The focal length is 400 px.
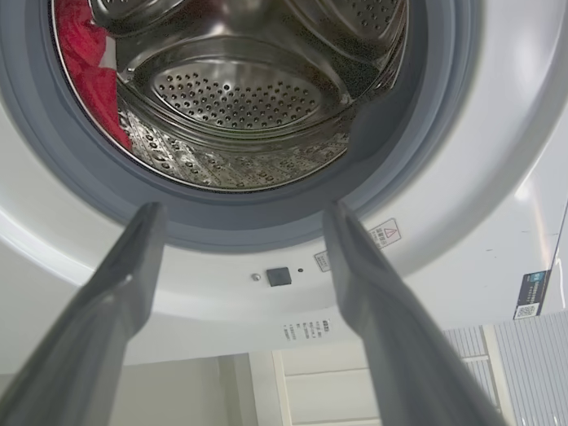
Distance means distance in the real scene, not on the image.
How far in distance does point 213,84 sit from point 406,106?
45.4 centimetres

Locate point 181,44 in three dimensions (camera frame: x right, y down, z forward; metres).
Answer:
(-0.170, -0.279, 0.635)

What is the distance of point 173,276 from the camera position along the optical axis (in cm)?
40.2

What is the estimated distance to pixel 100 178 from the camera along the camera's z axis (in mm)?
336

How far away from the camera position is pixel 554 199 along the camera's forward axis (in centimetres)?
33.6

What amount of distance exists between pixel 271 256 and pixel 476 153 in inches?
7.76

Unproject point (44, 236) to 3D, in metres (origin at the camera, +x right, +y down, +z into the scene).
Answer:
(-0.228, 0.023, 0.364)

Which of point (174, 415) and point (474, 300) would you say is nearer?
point (474, 300)

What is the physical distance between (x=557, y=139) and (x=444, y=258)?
12.9 centimetres

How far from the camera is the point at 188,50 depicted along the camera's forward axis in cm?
64.0

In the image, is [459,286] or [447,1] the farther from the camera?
[459,286]

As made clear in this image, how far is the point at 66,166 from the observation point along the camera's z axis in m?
0.321

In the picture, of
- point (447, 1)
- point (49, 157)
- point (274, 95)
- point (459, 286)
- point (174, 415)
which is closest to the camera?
point (447, 1)

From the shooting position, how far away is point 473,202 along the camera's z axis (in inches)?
13.63

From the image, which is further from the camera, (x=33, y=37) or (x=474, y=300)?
(x=474, y=300)

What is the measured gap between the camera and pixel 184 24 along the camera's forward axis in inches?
24.22

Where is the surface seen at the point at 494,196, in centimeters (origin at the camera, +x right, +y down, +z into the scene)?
(16.9, -1.4, 33.6)

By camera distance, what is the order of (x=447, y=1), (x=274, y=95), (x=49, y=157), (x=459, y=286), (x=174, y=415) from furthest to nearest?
(x=174, y=415), (x=274, y=95), (x=459, y=286), (x=49, y=157), (x=447, y=1)

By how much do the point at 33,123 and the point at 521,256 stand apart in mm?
429

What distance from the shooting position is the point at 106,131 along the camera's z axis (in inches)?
15.69

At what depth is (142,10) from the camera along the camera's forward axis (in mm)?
599

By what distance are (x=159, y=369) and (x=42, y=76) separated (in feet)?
3.285
